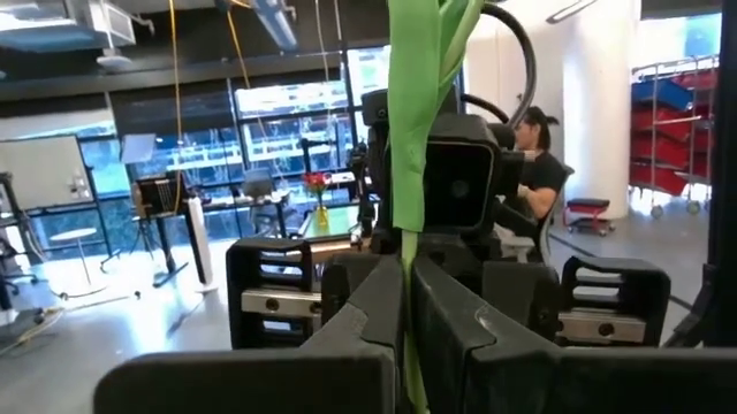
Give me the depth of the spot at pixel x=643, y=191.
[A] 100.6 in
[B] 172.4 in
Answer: [B] 172.4 in
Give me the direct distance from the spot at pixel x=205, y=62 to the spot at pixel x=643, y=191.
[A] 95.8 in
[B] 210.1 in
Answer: [B] 210.1 in
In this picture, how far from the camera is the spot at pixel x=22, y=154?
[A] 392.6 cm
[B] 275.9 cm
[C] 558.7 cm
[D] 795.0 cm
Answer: [A] 392.6 cm
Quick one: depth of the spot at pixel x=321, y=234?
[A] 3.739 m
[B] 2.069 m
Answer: [B] 2.069 m
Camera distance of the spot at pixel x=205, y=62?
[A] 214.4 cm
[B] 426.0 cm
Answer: [B] 426.0 cm
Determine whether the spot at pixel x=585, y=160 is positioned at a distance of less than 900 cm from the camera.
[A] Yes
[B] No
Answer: [A] Yes
